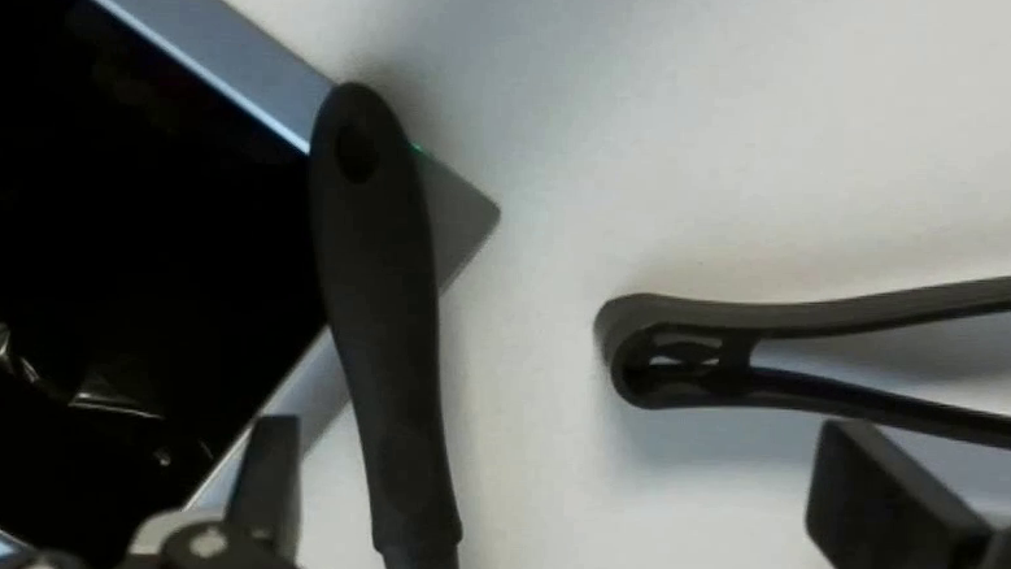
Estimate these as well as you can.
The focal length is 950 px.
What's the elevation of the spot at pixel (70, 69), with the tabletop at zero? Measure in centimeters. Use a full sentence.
Measured up from the tabletop, the spot at pixel (70, 69) is at 0.0 cm.

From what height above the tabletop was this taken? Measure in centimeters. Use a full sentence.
The lens's height over the tabletop is 23.9 cm.

